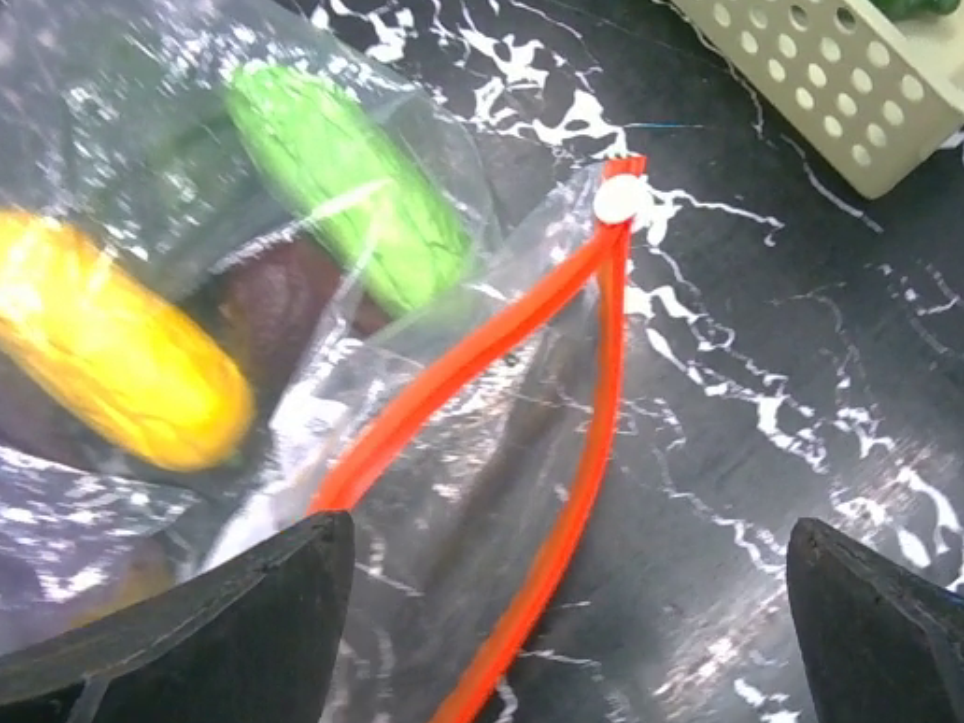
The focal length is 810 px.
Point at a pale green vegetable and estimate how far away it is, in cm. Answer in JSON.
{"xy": [344, 174], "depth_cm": 26.7}
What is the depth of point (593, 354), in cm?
30.2
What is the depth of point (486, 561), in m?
0.290
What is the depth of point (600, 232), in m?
0.232
